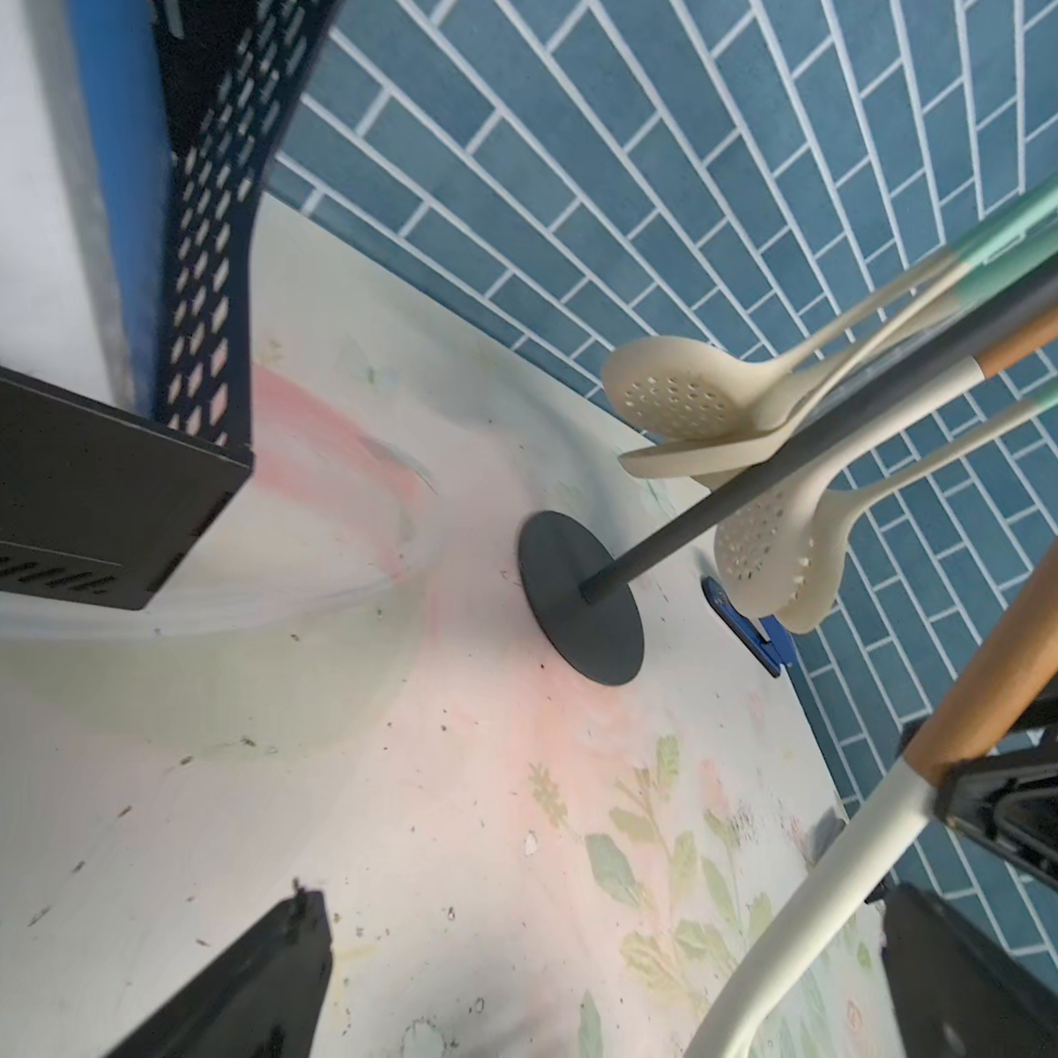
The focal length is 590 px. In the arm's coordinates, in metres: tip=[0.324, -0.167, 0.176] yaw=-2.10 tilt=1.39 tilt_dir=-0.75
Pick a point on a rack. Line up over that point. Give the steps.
Rack: at (602, 642)
Going straight down, the gripper lands at: (163, 1053)
Offset right in the image ≈ 0.183 m
Offset up in the image ≈ 0.254 m
Image right, in the arm's axes = (cos(yaw), sin(yaw)) = (cos(-2.10), sin(-2.10)) = (-0.505, -0.863)
Image up, in the arm's axes = (-sin(yaw), cos(yaw)) = (0.863, -0.505)
Move = offset right * image right + offset up * image up = 0.183 * (-0.505, -0.863) + 0.254 * (0.863, -0.505) = (0.127, -0.286) m
New position = tip + move = (0.324, -0.167) + (0.127, -0.286) = (0.451, -0.453) m
Distance to move = sqrt(0.127^2 + (-0.286)^2) = 0.313 m
Lined up to begin with (within 0.02 m)? 0.313 >= 0.02, so no
